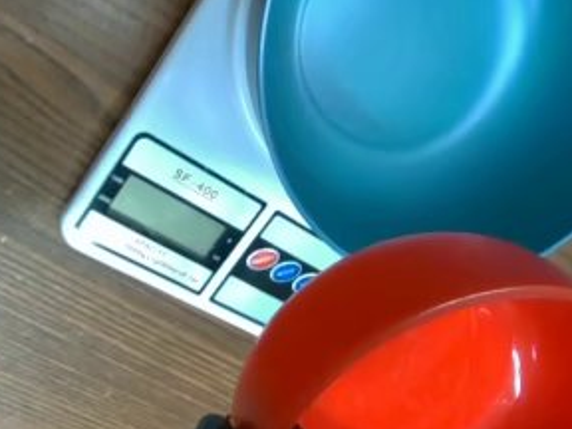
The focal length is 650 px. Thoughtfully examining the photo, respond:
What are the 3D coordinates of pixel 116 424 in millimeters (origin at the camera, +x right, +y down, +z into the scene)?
(-89, 109, 332)

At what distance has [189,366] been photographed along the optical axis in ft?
1.100

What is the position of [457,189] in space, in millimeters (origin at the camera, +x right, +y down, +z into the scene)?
(74, -11, 284)

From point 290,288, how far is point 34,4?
0.171 m

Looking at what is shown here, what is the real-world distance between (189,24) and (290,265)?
0.400 ft

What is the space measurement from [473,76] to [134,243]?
167 millimetres

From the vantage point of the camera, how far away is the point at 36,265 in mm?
289

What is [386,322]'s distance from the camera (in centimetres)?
7.7

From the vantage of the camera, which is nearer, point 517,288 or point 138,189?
point 517,288

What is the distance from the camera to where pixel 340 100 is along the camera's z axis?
0.896 feet

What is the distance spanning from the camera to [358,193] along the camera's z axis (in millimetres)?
270

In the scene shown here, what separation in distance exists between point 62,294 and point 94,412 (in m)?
0.069

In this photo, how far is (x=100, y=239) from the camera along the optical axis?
28.0cm

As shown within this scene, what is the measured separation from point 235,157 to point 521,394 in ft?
0.618

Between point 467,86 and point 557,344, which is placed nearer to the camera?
point 557,344

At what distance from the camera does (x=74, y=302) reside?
0.302 m

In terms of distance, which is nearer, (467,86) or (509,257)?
(509,257)

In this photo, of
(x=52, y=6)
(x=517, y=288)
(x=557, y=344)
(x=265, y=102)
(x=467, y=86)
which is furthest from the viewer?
(x=467, y=86)

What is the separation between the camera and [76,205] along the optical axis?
0.270 metres

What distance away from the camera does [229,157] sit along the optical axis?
280 millimetres

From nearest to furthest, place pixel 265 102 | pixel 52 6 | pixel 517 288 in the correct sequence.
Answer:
pixel 517 288 < pixel 265 102 < pixel 52 6

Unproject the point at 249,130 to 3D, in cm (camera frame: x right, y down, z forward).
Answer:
(-1.6, -3.6, 27.7)

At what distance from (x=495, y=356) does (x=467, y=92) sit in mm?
200
